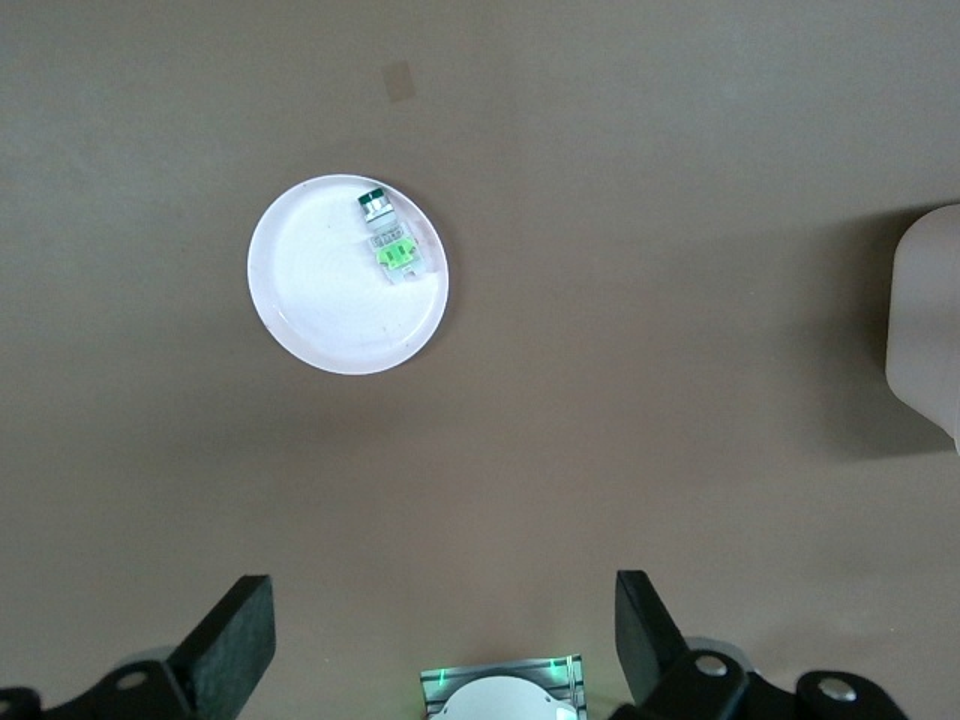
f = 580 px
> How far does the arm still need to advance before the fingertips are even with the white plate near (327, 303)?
Around 40 cm to go.
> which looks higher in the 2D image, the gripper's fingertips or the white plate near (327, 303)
In the 2D image, the white plate near (327, 303) appears higher than the gripper's fingertips.
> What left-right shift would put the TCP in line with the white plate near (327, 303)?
Roughly 14 cm to the left for the white plate near (327, 303).
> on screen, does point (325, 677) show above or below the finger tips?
Point (325, 677) appears below the finger tips in the shot.
